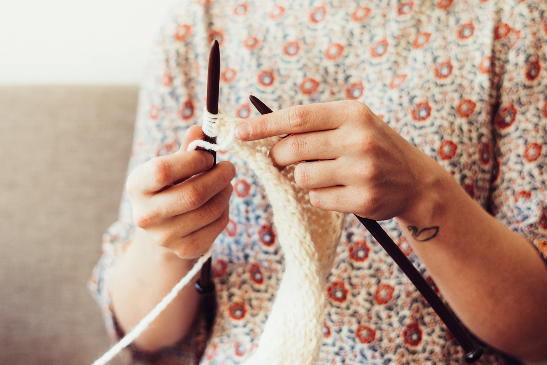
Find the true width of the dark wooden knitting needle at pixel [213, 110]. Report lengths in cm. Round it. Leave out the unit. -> 1
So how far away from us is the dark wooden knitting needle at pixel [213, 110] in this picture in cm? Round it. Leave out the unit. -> 40
